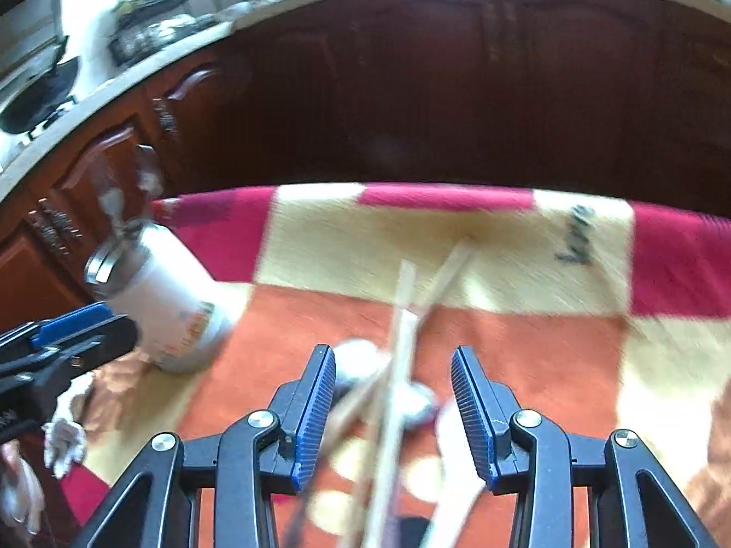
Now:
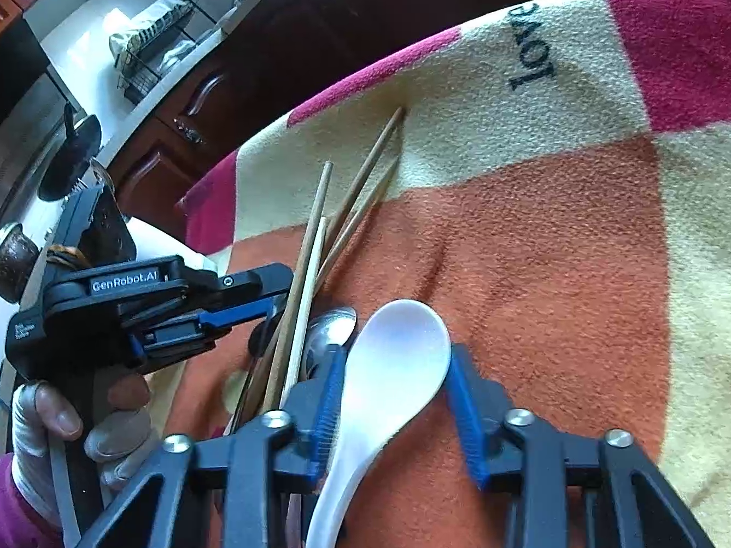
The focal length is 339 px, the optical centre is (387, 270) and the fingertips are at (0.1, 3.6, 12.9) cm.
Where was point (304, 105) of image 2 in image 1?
[377, 190]
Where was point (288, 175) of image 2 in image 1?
[345, 246]
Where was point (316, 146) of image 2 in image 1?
[381, 233]
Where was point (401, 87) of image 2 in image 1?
[479, 224]
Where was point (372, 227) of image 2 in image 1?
[436, 324]
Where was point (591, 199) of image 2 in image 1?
[588, 345]
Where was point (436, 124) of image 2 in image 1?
[501, 266]
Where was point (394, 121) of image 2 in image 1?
[469, 250]
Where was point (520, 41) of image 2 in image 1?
[572, 231]
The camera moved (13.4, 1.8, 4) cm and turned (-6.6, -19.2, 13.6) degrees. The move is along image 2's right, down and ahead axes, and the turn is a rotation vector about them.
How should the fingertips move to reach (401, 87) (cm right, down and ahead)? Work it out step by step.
Same point in image 1: (479, 224)
Lens distortion: noticeable, but triangulation still works here
Without the rotation = (479, 224) rotated by (6.6, 19.2, -13.6) degrees = (600, 133)
Disparity in x = 600 - 401 = 199 px
Pixels from centre = 600 - 387 = 213 px
Depth = (focal length · move right - pixels from centre · move ahead) / disparity = (339 · 13.4 - 213 · 4) / 199 = (4542.6 - 852) / 199 = 3690.6 / 199 = 18.5 cm
Right of the camera ≈ 0.8 cm
Down from the camera ≈ -11.2 cm
Offset = (right, down, depth) - fingertips = (0.8, -11.2, 18.5) - (0.1, 3.6, 12.9) = (0.7, -14.8, 5.6) cm
Is that point where the fingertips would close? no
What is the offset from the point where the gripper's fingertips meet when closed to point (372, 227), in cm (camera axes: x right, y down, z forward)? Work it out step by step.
Same point in image 1: (436, 324)
Lens distortion: small
Without the rotation = (436, 324) rotated by (6.6, 19.2, -13.6) degrees = (569, 260)
Disparity in x = 569 - 372 = 197 px
Pixels from centre = 569 - 387 = 182 px
Depth = (focal length · move right - pixels from centre · move ahead) / disparity = (339 · 13.4 - 182 · 4) / 197 = (4542.6 - 728) / 197 = 3814.6 / 197 = 19.4 cm
Right of the camera = (x - centre x) · depth / focal length = (372 - 387) · 19.4 / 339 = -0.9 cm
Down from the camera = (y - centre y) · depth / focal length = (227 - 270) · 19.4 / 339 = -2.5 cm
Offset = (right, down, depth) - fingertips = (-0.9, -2.5, 19.4) - (0.1, 3.6, 12.9) = (-1.0, -6.1, 6.5) cm
Is that point where the fingertips would close? no
